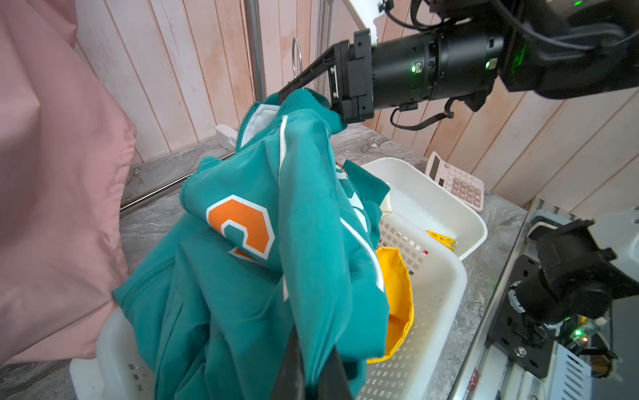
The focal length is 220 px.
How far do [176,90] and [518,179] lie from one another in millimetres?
869

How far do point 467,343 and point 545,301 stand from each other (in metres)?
0.123

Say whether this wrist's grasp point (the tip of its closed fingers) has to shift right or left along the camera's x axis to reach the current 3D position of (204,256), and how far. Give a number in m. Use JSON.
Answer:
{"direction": "left", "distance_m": 0.085}

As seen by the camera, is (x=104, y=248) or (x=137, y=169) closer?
(x=104, y=248)

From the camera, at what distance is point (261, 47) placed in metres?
0.364

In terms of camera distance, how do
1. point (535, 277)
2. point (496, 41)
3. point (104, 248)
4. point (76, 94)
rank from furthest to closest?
1. point (535, 277)
2. point (76, 94)
3. point (104, 248)
4. point (496, 41)

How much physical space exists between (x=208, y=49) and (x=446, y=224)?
2.195 ft

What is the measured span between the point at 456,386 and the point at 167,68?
0.758 m

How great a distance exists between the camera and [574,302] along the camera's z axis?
28.5 cm

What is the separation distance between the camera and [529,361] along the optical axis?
306 mm

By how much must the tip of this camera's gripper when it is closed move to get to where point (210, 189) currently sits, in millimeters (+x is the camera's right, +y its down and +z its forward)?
(-78, -61, 72)

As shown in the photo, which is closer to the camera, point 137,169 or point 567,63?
point 567,63

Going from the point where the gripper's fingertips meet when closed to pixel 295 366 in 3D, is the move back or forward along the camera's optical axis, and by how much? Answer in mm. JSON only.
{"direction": "back", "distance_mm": 26}

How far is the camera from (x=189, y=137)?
607mm

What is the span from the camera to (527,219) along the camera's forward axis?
0.503m

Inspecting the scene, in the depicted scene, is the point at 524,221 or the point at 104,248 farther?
the point at 524,221

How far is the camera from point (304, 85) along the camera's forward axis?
241 millimetres

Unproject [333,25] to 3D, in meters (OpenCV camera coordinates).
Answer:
(0.064, -0.540, 0.720)

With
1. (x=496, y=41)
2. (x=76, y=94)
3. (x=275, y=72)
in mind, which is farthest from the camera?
(x=275, y=72)

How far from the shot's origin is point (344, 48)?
206 mm

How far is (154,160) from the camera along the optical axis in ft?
1.751

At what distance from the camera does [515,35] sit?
0.572 ft

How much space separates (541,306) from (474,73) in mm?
338

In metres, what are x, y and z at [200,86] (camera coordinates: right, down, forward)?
(-0.290, -0.283, 0.573)

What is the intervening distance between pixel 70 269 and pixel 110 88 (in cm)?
41.5

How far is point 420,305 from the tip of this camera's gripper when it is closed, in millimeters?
259

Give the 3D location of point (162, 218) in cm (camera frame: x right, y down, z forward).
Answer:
(-28.7, 2.4, 42.5)
